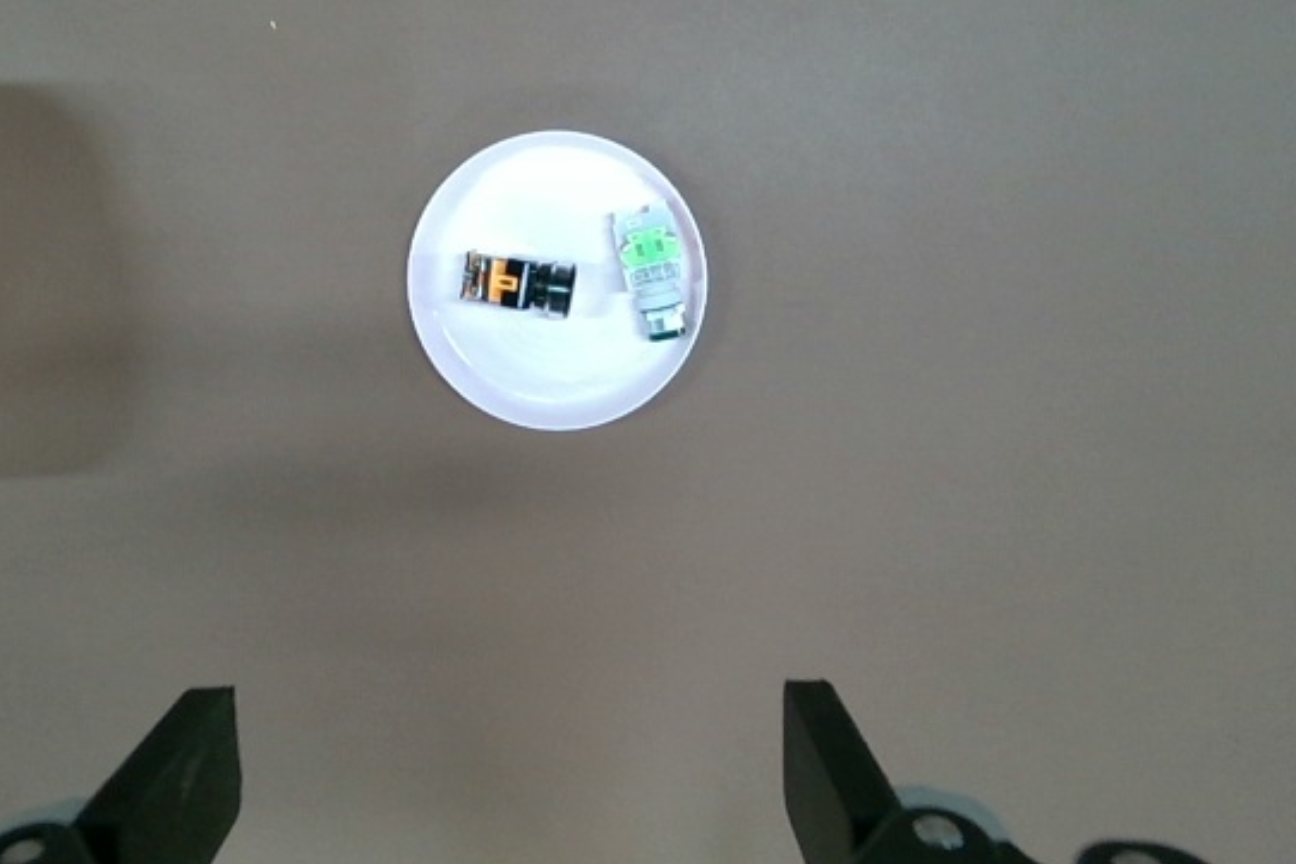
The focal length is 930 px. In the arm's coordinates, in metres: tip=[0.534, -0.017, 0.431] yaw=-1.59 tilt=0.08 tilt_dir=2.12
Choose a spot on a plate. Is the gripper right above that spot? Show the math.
Plate: pixel (535, 197)
Going straight down, the gripper lands at: (594, 347)
Gap right in the picture ≈ -0.036 m
Gap up in the picture ≈ 0.094 m
Picture right, in the arm's axes = (cos(yaw), sin(yaw)) = (cos(-1.59), sin(-1.59)) = (-0.019, -1.000)
Picture up, in the arm's axes = (-sin(yaw), cos(yaw)) = (1.000, -0.019)
Move = gap right · picture right + gap up · picture up = -0.036 · (-0.019, -1.000) + 0.094 · (1.000, -0.019) = (0.095, 0.034) m
New position = tip + move = (0.534, -0.017) + (0.095, 0.034) = (0.629, 0.017) m
Distance to move = √(0.095² + 0.034²) = 0.101 m
Lined up (within 0.02 m)? 0.101 ≥ 0.02, so no
